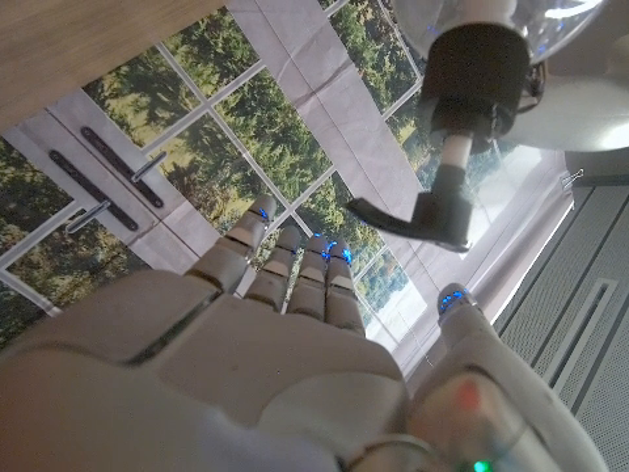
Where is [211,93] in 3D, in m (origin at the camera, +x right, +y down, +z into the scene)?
(-0.156, -0.204, 0.488)

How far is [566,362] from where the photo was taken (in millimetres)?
1160

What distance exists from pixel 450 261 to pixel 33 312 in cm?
76.6

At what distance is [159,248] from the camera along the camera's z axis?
0.478m

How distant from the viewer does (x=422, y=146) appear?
0.645m

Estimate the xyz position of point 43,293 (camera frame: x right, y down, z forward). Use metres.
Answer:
(-0.355, 0.071, 0.434)

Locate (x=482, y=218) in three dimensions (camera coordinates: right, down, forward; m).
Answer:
(0.451, -0.044, 0.736)

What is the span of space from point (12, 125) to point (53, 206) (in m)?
0.093

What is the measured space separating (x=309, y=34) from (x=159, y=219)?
388mm

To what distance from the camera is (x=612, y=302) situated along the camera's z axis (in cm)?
121.2

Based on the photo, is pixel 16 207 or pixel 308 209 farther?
pixel 308 209

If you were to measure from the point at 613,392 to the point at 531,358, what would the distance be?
302mm

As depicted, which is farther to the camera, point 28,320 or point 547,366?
point 547,366

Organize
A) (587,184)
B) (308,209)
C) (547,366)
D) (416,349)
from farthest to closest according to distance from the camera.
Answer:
(587,184)
(547,366)
(416,349)
(308,209)

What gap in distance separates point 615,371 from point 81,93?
1.760m

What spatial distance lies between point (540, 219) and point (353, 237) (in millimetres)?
650

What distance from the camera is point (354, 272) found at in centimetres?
61.1

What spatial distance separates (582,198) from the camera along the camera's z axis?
5.637 feet

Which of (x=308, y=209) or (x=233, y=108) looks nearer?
(x=233, y=108)

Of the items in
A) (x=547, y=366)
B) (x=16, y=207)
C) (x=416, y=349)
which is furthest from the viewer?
(x=547, y=366)

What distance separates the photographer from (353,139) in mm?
582

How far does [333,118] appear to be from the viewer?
0.565 meters

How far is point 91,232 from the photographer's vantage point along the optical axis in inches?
17.51
